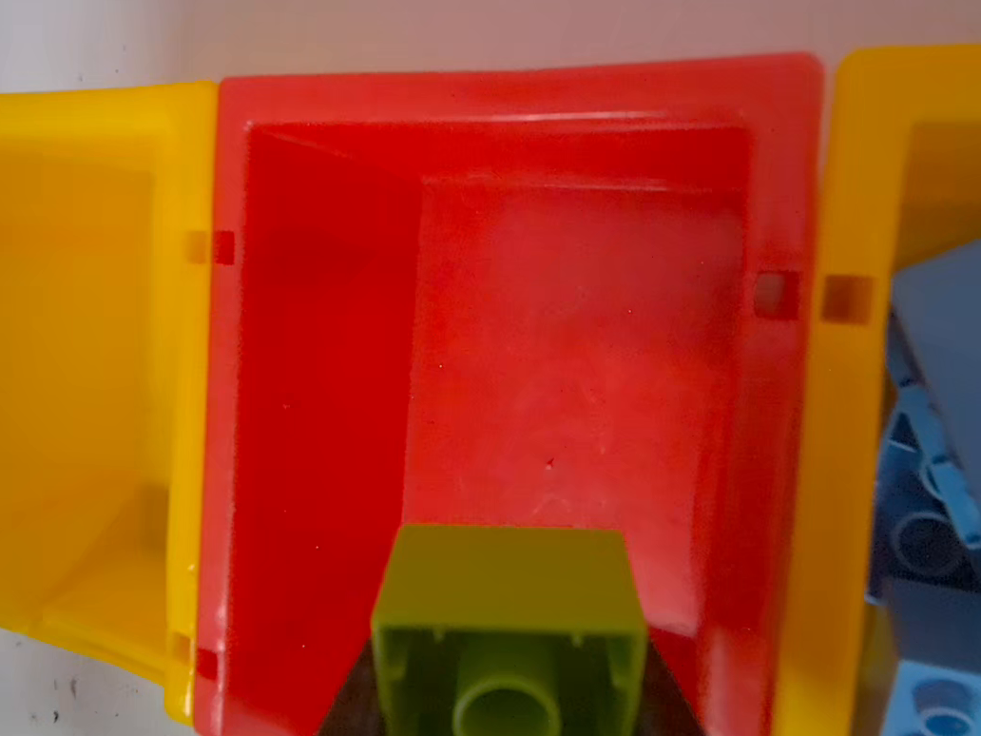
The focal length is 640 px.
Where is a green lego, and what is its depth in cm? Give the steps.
Position in the image: (507, 620)
Endpoints: (380, 702), (639, 702)
Size in pixels = 639 - 380 = 259 px
Physical size: about 3.0 cm
Depth = focal length * physical size / size in pixels = 640 * 3.0 / 259 = 7.4 cm
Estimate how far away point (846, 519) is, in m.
0.10
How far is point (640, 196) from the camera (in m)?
0.18
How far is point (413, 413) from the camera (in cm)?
21.2
